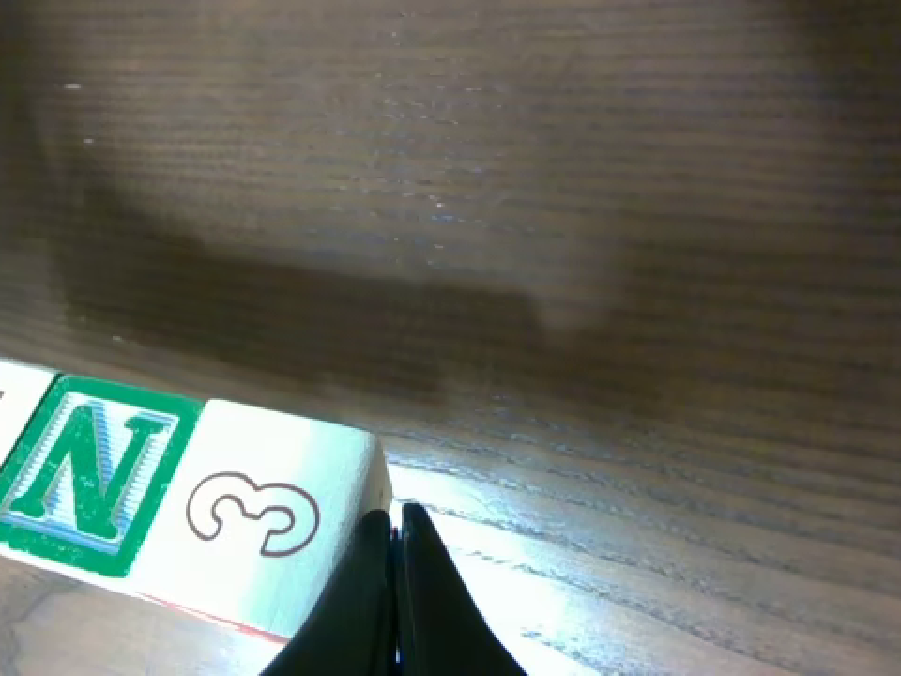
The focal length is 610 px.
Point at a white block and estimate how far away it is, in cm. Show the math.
Location: (282, 476)
Edges: (223, 618), (312, 421)
Span in pixels = sqrt((312 - 223)^2 + (618 - 421)^2) = 216 px
Real span ≈ 3.0 cm
Depth = focal length * real span / span in pixels = 610 * 3.0 / 216 = 8.5 cm
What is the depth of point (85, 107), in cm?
17.6
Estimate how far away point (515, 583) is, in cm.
14.1
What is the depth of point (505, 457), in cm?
14.2
